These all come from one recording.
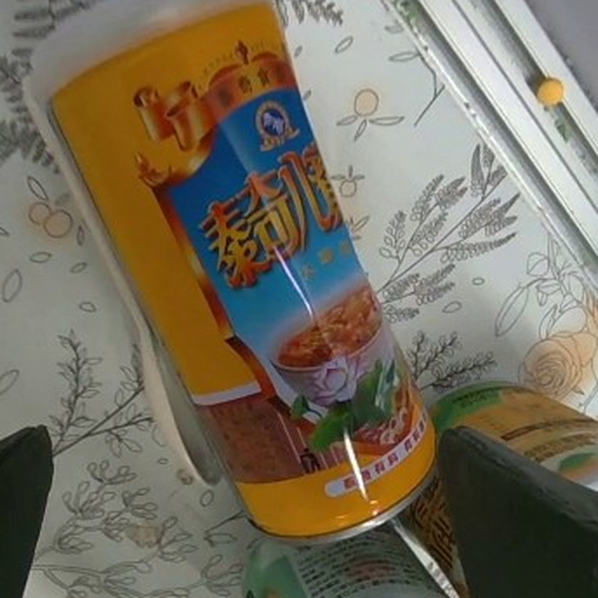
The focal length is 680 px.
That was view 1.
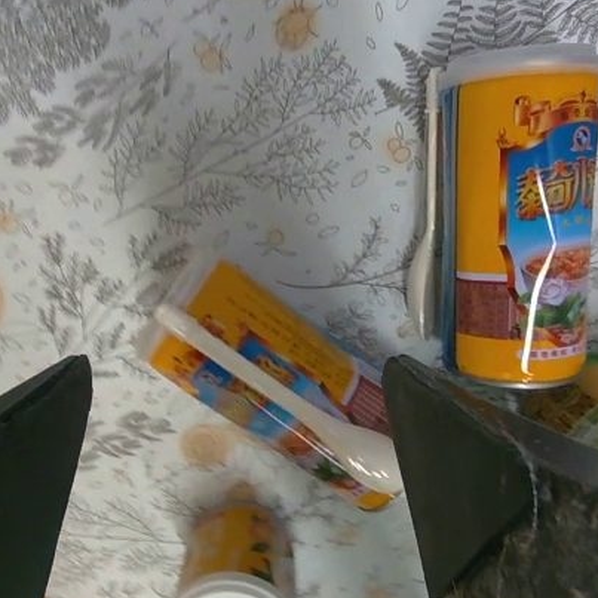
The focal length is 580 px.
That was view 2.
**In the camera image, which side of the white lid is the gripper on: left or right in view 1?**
right

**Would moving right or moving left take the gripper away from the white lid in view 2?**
left

